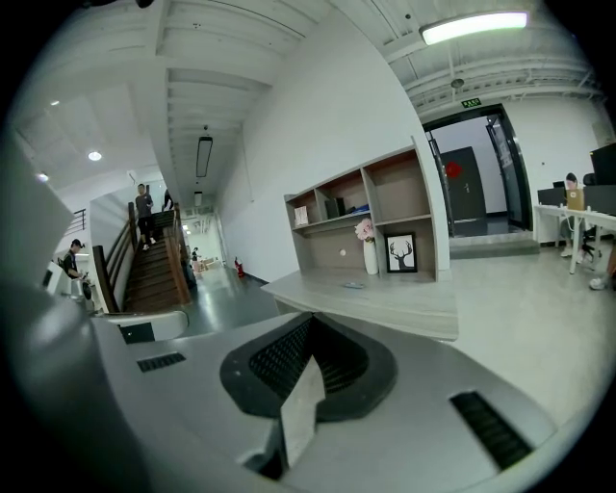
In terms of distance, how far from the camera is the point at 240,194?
2.23 metres

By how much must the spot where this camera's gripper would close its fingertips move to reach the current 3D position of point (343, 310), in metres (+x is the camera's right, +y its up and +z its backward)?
(0.116, -0.193, -0.386)

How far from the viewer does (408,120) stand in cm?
49.5

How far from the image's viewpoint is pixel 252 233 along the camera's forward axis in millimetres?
2121

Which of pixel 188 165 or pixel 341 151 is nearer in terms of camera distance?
pixel 341 151

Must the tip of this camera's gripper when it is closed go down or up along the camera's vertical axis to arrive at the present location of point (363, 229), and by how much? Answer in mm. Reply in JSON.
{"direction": "up", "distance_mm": 119}

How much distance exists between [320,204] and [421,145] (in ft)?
2.00

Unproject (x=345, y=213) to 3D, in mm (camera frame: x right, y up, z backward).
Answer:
(178, 163, -789)

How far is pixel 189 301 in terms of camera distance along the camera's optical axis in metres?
1.90

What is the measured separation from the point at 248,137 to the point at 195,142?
105.9cm

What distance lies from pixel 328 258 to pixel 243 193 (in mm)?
1807

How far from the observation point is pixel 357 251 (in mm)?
881

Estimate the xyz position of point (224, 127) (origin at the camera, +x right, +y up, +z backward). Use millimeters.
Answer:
(-1383, 1802, -1712)

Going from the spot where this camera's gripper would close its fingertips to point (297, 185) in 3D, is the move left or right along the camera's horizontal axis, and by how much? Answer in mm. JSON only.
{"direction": "left", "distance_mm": 119}

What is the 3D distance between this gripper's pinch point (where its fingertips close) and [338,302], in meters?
0.50

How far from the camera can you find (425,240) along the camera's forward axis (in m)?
0.59

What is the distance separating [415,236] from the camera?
0.63m

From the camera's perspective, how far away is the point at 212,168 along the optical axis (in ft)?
8.89

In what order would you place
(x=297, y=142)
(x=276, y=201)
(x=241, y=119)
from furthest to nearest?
(x=241, y=119) > (x=276, y=201) > (x=297, y=142)

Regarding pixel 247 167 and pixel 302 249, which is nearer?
pixel 302 249

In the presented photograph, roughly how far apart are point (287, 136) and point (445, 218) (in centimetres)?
131.7

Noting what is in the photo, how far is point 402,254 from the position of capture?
2.186ft

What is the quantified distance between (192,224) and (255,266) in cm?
269.6

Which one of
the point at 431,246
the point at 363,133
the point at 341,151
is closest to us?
the point at 431,246

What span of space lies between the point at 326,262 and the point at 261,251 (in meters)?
1.26

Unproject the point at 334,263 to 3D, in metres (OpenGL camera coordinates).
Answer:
(0.154, -0.149, -1.026)

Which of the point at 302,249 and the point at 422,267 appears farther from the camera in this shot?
the point at 302,249
